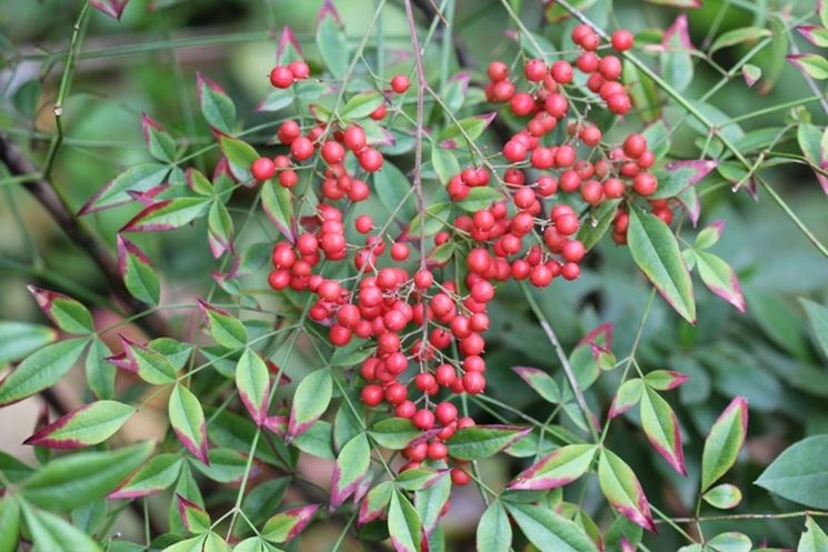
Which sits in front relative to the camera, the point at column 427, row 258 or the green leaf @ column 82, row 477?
The green leaf @ column 82, row 477.

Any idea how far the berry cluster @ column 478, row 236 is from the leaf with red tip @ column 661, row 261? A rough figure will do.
6 centimeters.

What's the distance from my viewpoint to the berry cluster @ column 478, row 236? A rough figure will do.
49 centimeters.

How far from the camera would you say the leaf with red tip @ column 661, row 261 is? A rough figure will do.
49 centimeters.

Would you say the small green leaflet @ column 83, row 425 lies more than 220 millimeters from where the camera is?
Yes.

